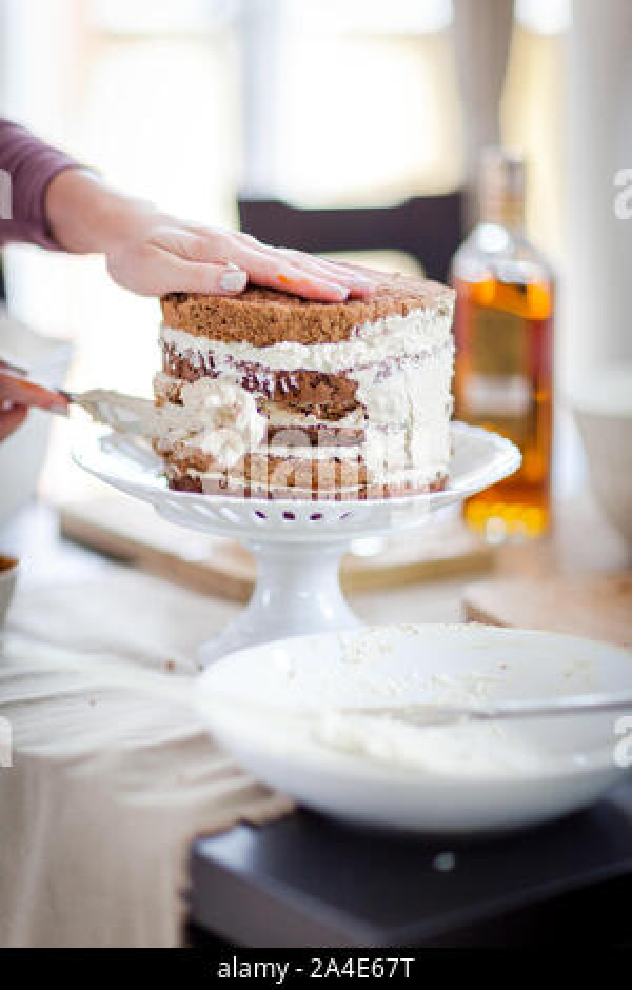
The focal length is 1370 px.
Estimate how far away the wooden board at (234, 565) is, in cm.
106.2
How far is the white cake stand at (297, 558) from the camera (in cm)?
85.1
